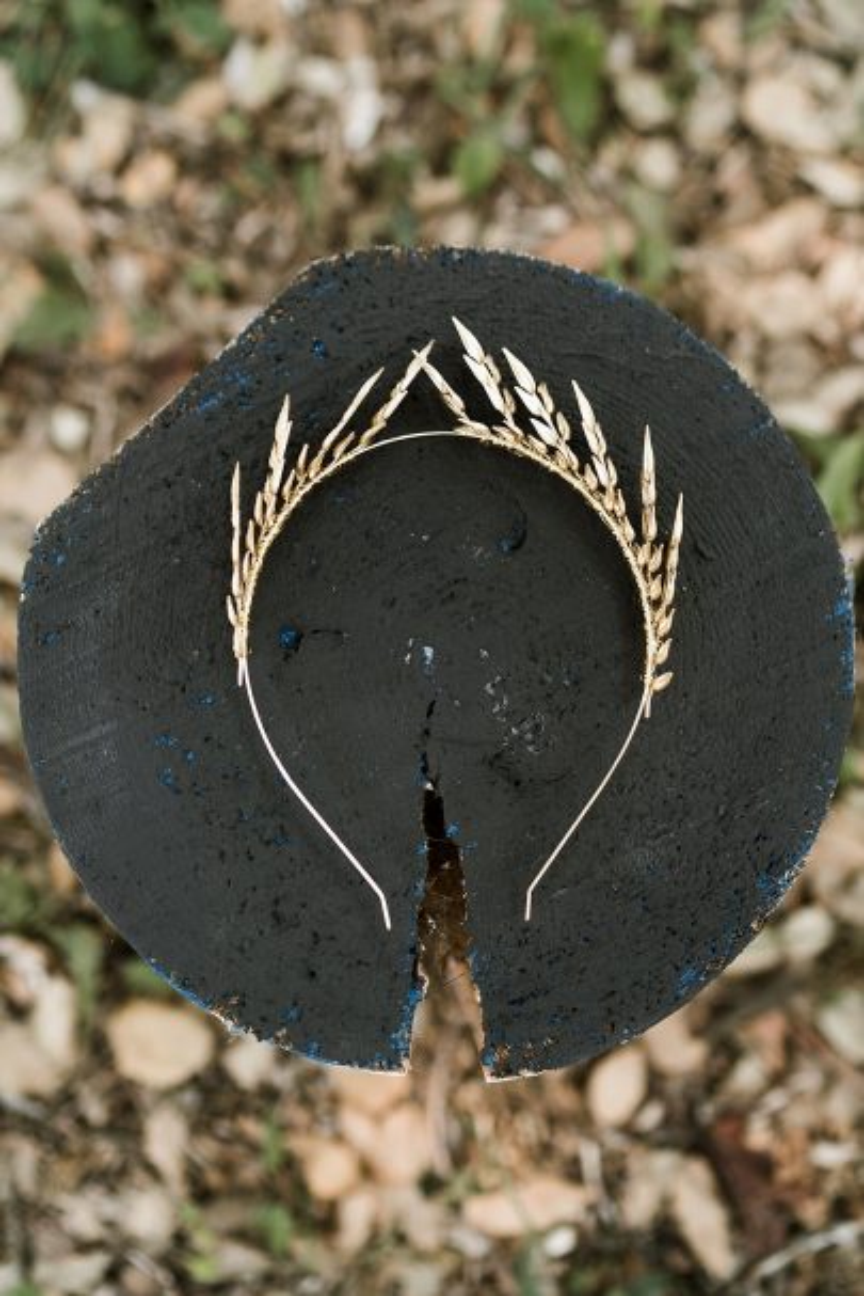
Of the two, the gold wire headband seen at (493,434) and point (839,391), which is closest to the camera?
The gold wire headband seen at (493,434).
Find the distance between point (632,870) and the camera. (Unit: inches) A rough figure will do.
26 in.
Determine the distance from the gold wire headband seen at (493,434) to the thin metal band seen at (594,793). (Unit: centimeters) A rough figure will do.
11 cm.
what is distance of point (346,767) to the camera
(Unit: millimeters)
653 mm.
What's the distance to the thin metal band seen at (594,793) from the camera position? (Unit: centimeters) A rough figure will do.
65 cm.
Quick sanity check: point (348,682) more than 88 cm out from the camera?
Nope.
